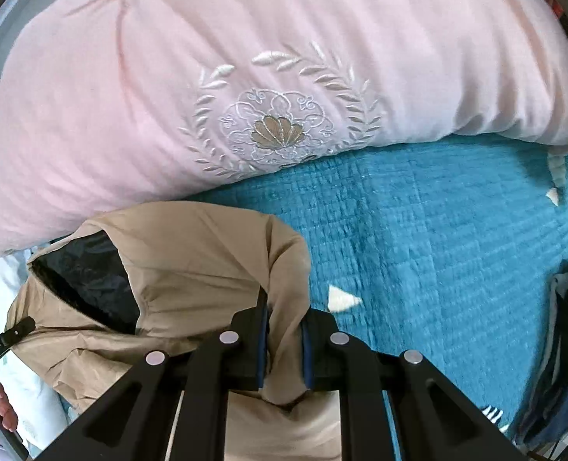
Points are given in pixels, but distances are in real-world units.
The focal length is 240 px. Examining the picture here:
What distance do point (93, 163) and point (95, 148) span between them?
0.044 ft

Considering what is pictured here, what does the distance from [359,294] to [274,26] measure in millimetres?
209

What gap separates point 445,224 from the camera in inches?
8.05

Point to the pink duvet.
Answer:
[281, 97]

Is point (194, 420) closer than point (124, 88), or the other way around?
point (194, 420)

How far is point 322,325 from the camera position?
0.276 ft

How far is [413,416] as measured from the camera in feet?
0.141

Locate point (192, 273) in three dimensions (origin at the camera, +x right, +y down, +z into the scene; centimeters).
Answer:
(-5.9, 2.8, 14.7)

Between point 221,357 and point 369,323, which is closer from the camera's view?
point 221,357

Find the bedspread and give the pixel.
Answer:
(436, 228)

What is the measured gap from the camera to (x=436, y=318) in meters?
0.194

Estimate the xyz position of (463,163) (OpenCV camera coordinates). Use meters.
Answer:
(0.200, -0.075, 0.207)

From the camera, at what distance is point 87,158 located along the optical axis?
0.381 feet

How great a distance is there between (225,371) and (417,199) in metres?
0.223

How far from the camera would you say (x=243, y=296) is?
14.6cm

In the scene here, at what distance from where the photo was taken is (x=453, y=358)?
18.3cm

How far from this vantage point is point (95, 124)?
10.1cm

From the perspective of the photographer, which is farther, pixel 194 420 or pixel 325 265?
pixel 325 265

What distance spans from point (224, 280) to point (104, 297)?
0.414ft
